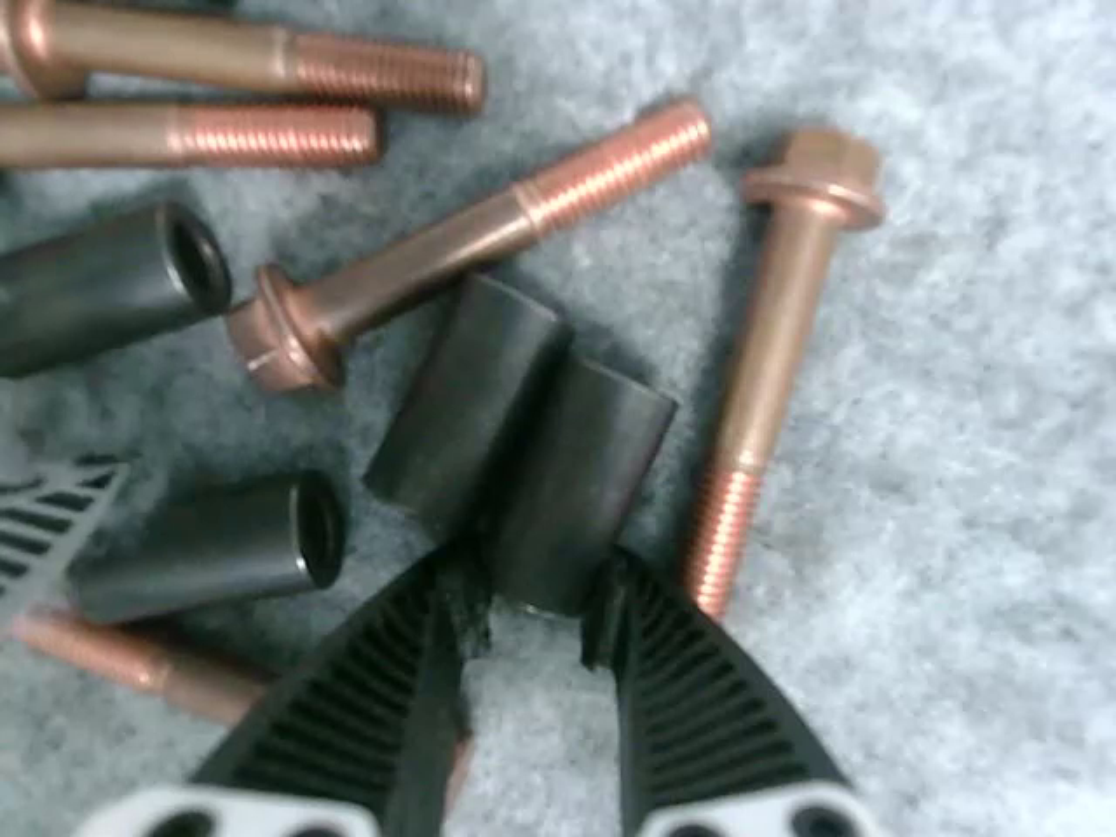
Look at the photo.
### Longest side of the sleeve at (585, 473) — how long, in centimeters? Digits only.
3.8

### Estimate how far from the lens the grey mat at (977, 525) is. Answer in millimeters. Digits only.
128

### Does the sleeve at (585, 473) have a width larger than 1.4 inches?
No

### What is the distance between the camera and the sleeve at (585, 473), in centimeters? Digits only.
11.4

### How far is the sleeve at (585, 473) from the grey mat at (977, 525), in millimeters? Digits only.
66

